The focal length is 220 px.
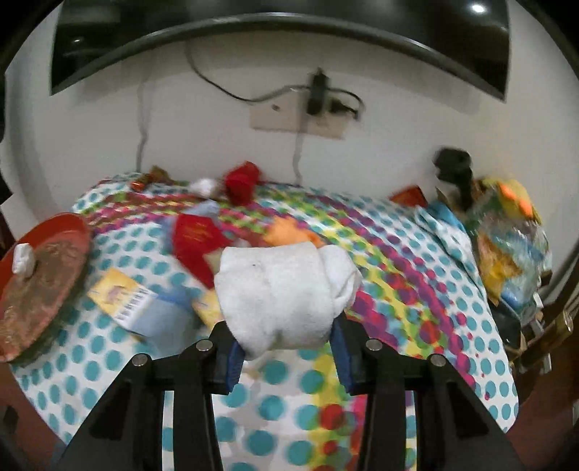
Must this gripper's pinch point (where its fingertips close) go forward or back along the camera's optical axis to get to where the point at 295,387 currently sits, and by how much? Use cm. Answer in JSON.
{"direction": "forward", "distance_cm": 4.2}

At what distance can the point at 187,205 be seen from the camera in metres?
0.37

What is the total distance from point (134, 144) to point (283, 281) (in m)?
0.53

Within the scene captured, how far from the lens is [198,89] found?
1.055 feet

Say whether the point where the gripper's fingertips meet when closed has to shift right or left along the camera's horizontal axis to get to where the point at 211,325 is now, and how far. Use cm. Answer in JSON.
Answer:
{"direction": "left", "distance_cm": 7.0}

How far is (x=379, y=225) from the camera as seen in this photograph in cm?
37.3

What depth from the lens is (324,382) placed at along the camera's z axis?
0.18 meters

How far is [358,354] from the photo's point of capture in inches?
2.74

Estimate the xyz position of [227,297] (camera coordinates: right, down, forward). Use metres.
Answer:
(-0.026, 0.022, 0.090)

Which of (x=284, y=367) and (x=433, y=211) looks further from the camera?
(x=433, y=211)

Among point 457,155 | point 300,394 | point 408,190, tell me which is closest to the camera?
point 300,394

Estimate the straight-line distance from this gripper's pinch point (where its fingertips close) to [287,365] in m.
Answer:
0.09

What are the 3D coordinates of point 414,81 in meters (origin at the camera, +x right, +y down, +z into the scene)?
(0.231, -0.304, 0.277)

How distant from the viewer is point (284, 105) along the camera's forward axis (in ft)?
1.12

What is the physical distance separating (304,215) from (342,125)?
18.4 centimetres

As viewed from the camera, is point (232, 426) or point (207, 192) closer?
point (232, 426)

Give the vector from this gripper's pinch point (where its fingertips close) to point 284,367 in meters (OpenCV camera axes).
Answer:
(-0.005, 0.076, 0.056)

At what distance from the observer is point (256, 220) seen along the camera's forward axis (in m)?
0.35

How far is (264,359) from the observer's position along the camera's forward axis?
190mm

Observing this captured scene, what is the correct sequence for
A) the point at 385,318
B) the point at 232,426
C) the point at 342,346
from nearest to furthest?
the point at 342,346
the point at 232,426
the point at 385,318

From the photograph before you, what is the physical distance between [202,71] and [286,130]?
0.675 feet

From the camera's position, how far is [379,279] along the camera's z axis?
0.28 metres

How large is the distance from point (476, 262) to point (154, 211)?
60.0cm

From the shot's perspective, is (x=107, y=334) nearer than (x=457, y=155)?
Yes

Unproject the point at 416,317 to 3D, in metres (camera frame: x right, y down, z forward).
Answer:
(0.157, 0.088, 0.232)

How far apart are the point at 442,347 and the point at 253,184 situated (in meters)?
0.38

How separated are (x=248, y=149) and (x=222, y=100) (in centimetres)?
11.5
